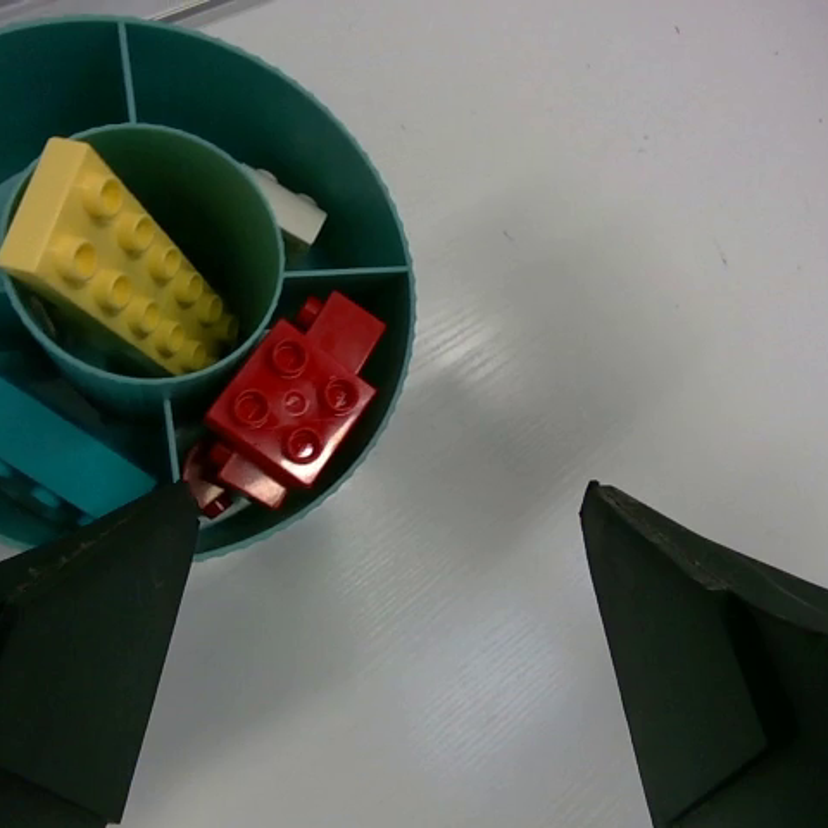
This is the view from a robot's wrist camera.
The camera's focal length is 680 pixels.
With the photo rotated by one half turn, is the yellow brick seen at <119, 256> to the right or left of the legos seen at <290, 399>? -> right
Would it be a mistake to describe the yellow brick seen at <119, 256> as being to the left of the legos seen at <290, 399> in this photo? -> no
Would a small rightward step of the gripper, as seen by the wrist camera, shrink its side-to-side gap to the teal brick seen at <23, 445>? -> no
